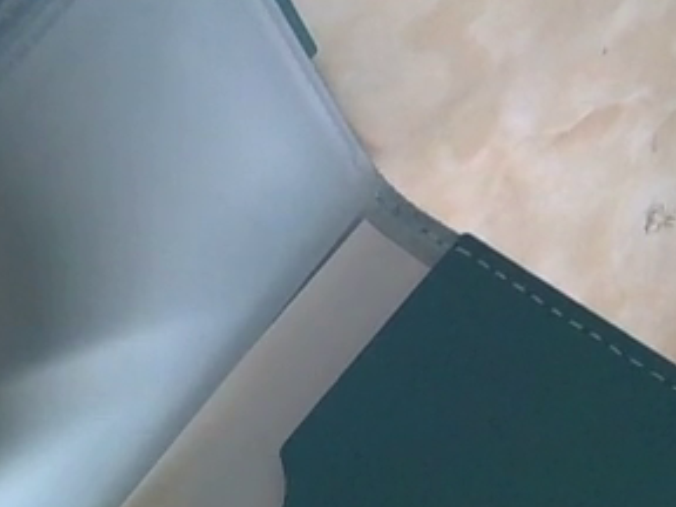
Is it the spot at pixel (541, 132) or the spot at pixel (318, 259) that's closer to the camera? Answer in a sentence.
Of the two, the spot at pixel (541, 132) and the spot at pixel (318, 259), the one nearest the camera is the spot at pixel (318, 259).
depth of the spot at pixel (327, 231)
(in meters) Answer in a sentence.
The estimated depth of the spot at pixel (327, 231) from the camera is 0.136 m.
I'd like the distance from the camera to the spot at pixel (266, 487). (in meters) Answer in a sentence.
From the lens, the spot at pixel (266, 487) is about 0.124 m away.
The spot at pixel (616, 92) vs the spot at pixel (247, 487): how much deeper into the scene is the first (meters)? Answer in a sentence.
The additional distance from the camera to the spot at pixel (616, 92), beyond the spot at pixel (247, 487), is 0.063 m.
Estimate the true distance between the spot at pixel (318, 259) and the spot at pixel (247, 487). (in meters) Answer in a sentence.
The distance of the spot at pixel (318, 259) from the spot at pixel (247, 487) is about 0.035 m.
